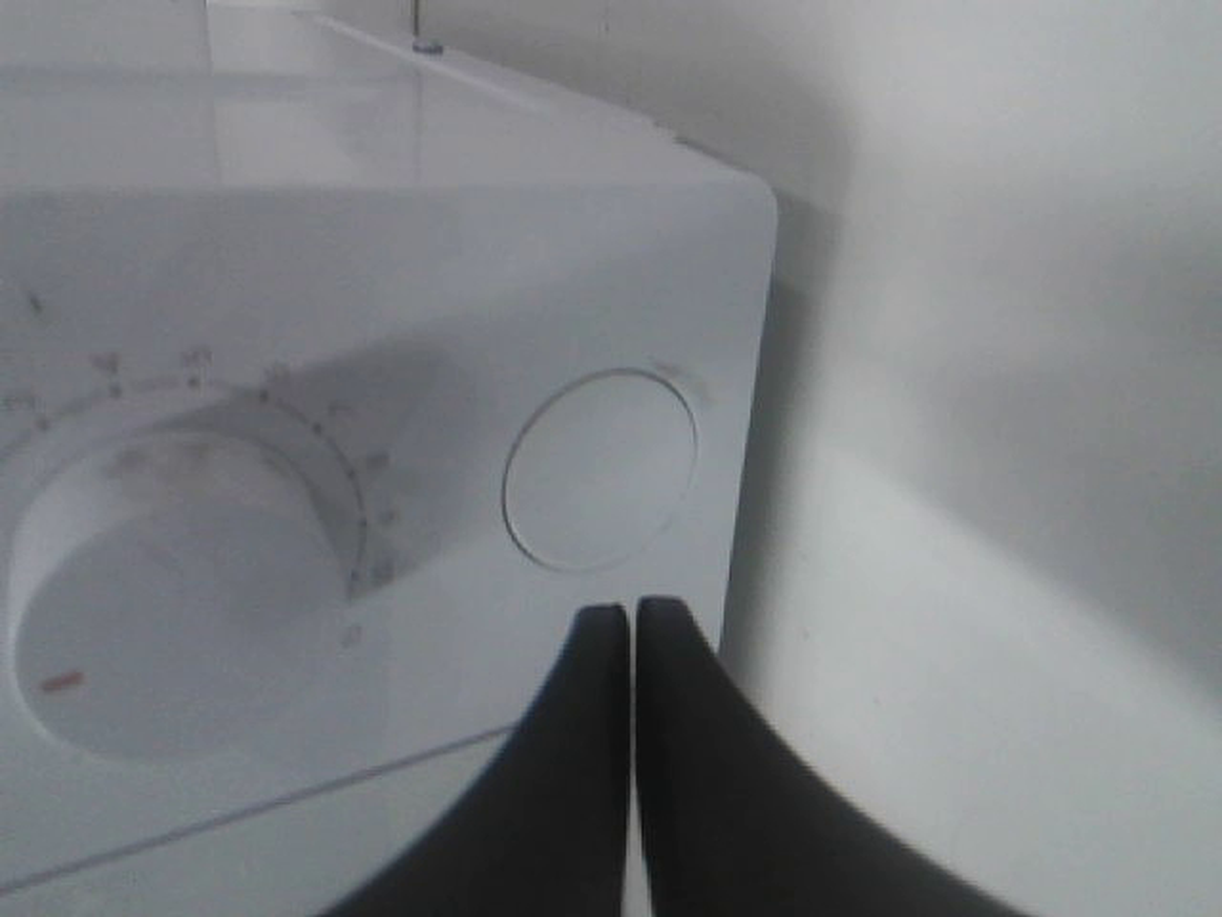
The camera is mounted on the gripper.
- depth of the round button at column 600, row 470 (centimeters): 15.3
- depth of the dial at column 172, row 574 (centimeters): 10.8
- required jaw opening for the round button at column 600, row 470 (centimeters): 3.6
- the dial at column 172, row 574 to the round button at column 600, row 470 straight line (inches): 2.6
